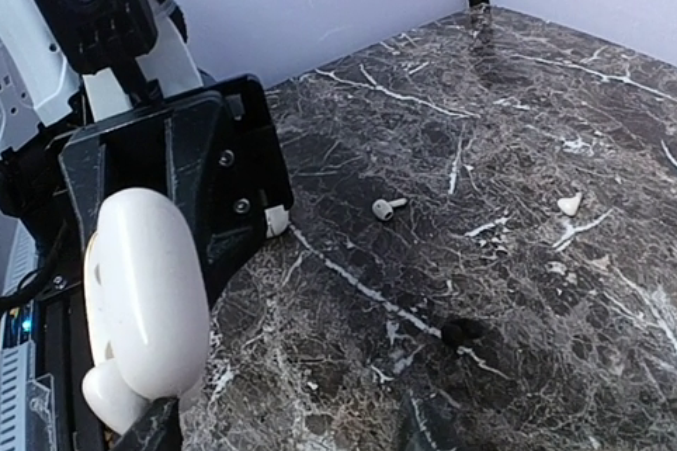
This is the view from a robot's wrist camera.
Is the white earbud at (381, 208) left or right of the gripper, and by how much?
0.079m to the right.
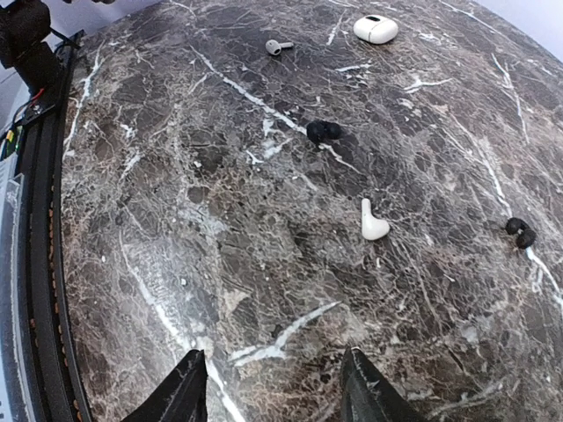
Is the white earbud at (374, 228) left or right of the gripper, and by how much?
0.062m to the right.
